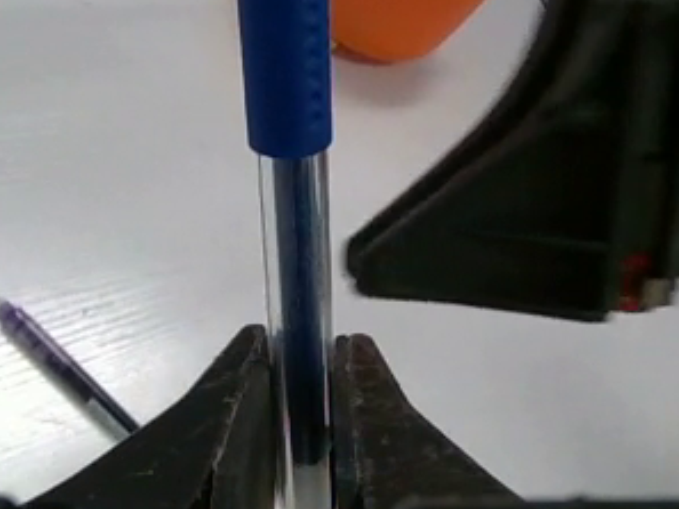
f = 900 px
1. Need depth of the blue pen at (284, 33) from the camera. [inches] Tell me briefly.
Estimated at 4.0 inches.
2. How much greater is the camera distance to the spot at pixel (641, 151) than to the spot at pixel (179, 453)? [inches] Answer in a sentence.
My estimate is 6.5 inches.
3. Which is the more faraway one, the spot at pixel (472, 23) or the spot at pixel (597, 122)? Answer in a sentence.
That would be the spot at pixel (472, 23).
4. What's the depth to the spot at pixel (609, 74)? [inches] Answer in a sentence.
It's 10.0 inches away.
